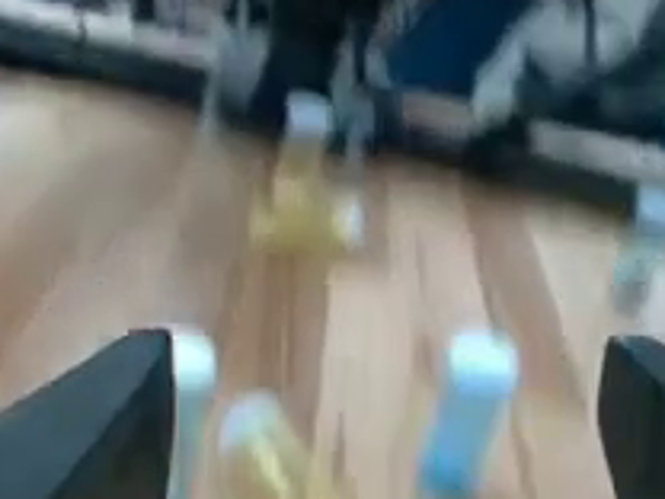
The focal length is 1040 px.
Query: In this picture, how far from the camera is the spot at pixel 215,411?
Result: Depth: 0.421 m.
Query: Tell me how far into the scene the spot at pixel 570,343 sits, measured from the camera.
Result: 0.558 m, roughly.
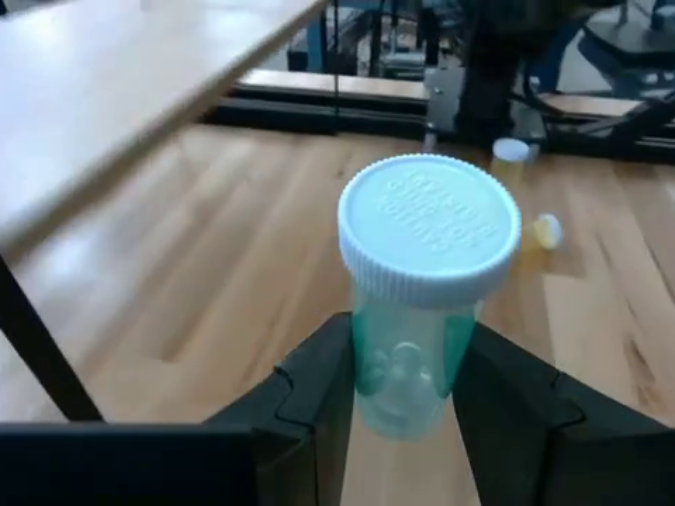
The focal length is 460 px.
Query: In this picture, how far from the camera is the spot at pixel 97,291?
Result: Depth: 0.322 m.
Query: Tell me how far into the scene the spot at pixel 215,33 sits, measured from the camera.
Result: 0.299 m, roughly.
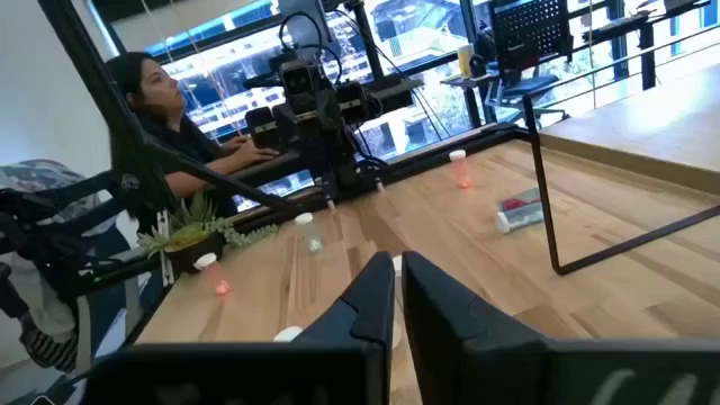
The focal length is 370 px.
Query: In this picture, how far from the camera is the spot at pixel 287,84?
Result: Depth: 0.581 m.
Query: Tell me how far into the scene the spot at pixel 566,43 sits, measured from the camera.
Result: 2.290 m, roughly.
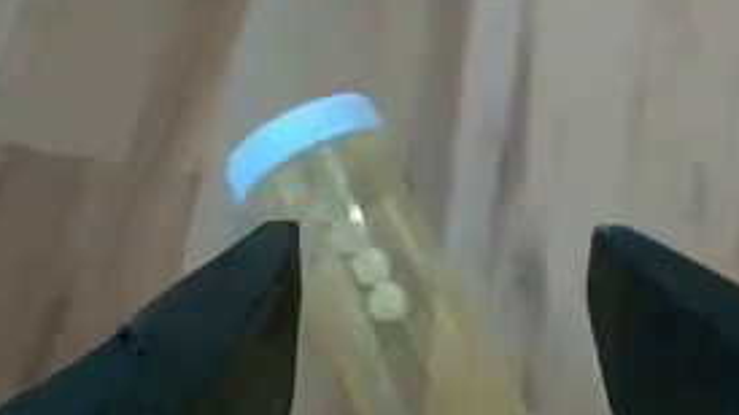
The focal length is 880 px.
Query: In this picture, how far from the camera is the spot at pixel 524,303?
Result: Depth: 0.149 m.
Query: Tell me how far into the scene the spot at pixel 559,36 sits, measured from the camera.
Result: 0.167 m, roughly.
